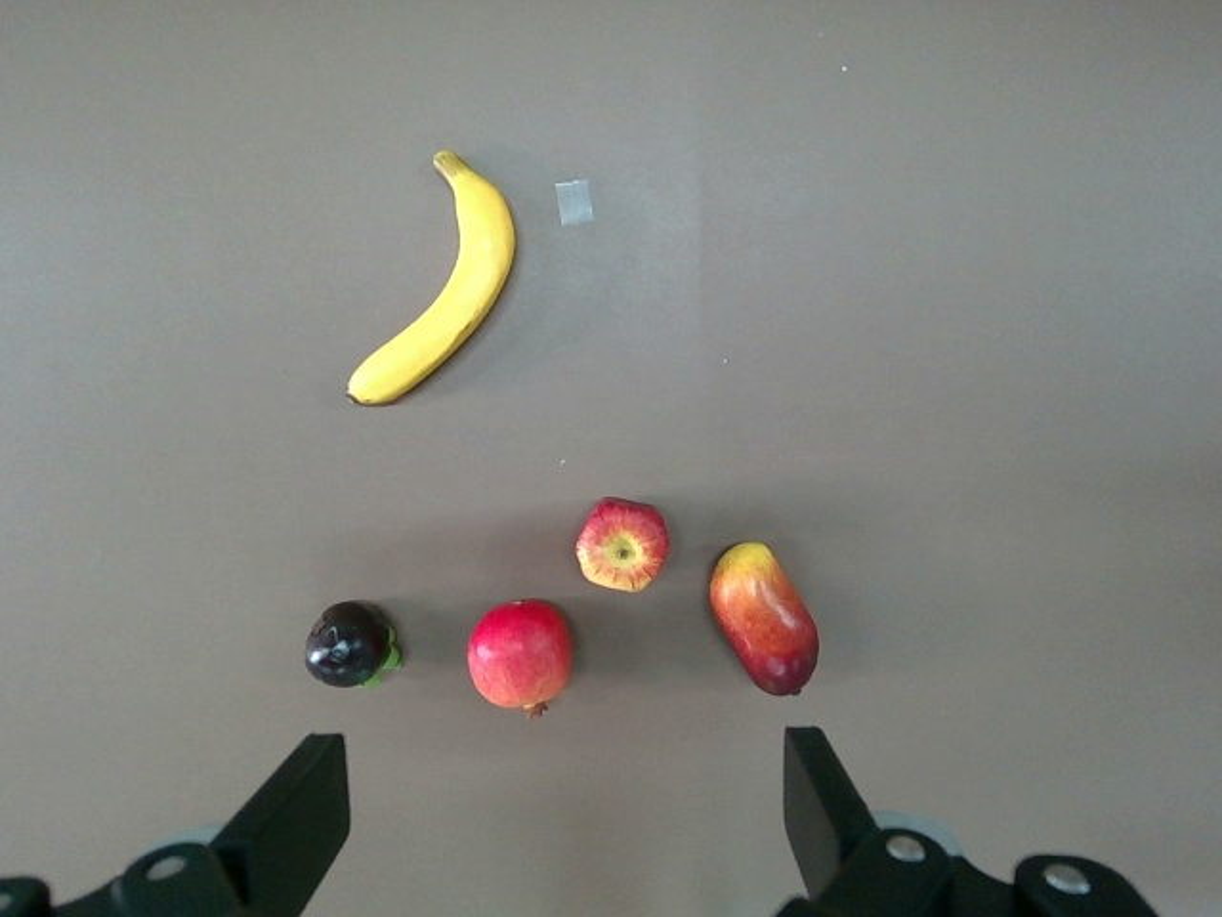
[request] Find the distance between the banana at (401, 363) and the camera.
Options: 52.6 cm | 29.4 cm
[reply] 52.6 cm
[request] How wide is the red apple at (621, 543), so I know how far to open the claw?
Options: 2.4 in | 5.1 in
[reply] 2.4 in
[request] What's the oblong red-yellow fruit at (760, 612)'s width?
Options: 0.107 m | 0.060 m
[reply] 0.060 m
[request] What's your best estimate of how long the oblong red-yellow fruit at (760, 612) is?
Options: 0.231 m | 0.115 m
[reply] 0.115 m
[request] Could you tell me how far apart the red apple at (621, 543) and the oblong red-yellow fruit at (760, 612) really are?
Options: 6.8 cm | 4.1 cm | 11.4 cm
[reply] 11.4 cm
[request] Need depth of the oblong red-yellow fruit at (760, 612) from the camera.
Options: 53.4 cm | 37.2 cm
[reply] 53.4 cm
